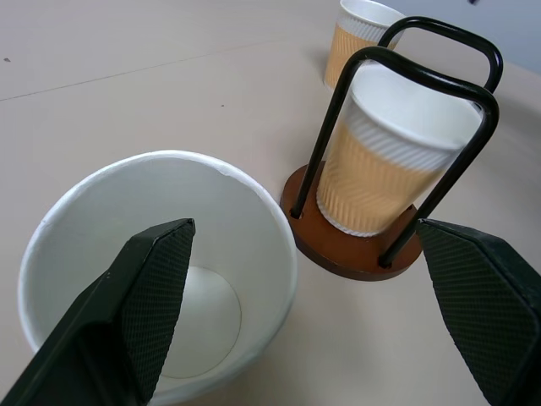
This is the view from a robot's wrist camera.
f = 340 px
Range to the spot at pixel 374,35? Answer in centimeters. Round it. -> around 31 centimeters
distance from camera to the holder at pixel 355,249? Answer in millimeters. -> around 213 millimeters
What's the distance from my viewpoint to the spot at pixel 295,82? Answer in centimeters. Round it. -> around 36 centimeters
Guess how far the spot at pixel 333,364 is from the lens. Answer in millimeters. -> around 170 millimeters
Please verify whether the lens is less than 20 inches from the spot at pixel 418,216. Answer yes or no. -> yes
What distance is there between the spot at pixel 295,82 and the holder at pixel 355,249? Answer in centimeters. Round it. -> around 22 centimeters
